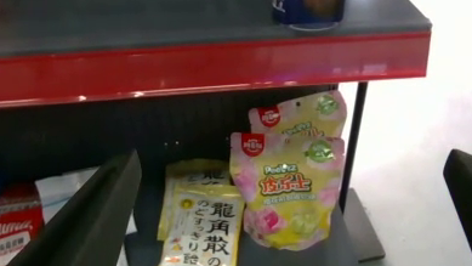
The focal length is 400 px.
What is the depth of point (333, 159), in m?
0.601
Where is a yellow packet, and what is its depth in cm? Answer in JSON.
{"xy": [208, 205], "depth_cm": 74.5}
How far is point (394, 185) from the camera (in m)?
1.603
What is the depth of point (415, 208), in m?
1.516
